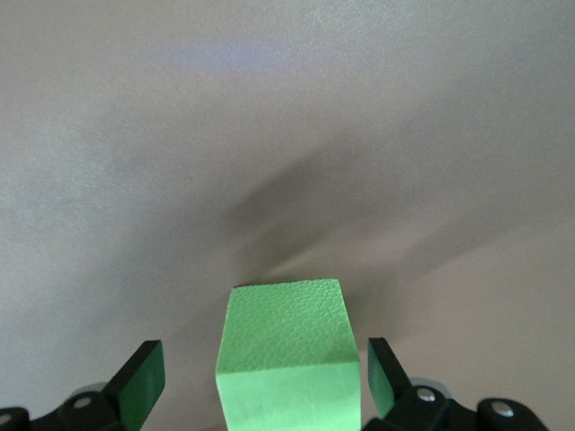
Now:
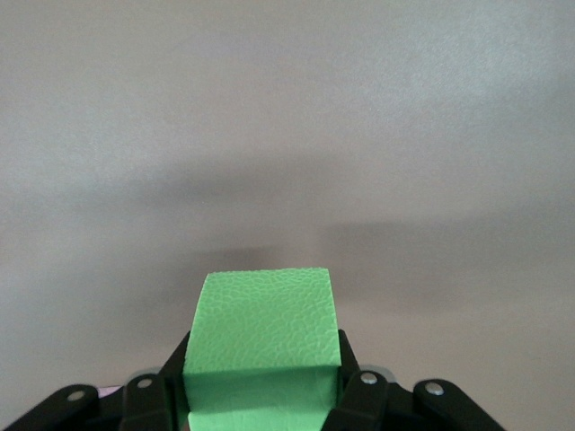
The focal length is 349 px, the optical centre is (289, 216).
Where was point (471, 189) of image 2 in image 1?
[481, 27]
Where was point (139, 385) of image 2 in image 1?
on the gripper
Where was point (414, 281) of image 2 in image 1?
[440, 200]
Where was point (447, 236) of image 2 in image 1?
[467, 117]
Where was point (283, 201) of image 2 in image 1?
[210, 162]
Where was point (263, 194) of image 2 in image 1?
[178, 164]
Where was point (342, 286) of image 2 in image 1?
[343, 246]
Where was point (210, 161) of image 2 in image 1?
[81, 147]
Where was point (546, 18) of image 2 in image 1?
out of view
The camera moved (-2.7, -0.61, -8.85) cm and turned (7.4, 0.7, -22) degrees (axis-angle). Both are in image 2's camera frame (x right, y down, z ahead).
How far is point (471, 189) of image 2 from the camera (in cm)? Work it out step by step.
Same point in image 1: (481, 27)
Lens distortion: small
Corrected for the turn = (481, 27) rotated by (-7.4, -0.7, 22) degrees = (513, 160)
Shift in x = 513 - 471 = 42 px
Pixels from centre = 513 - 289 = 224 px
Depth = (focal length * move right - pixels from centre * move ahead) / shift = (349 * (-2.7) - 224 * (-8.85)) / 42 = (-942.3 - (-1982.4)) / 42 = 1040.1 / 42 = 24.8 cm
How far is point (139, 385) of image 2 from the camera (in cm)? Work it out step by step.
Same point in image 1: it moves with the camera, so can't triangulate
Depth by eye: about 11.0 cm
